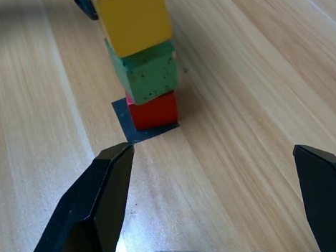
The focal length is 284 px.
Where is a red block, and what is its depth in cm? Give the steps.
Location: (152, 109)
Edges: (130, 112), (176, 107)
Apparent size = sqrt((176 - 130)^2 + (112 - 107)^2) = 46 px
Actual size ≈ 3.9 cm
Depth = focal length * actual size / apparent size = 284 * 3.9 / 46 = 24.1 cm
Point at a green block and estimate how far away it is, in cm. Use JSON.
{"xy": [144, 72], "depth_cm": 19.8}
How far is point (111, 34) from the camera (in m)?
0.171
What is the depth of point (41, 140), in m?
0.253
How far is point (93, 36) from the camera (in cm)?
32.4
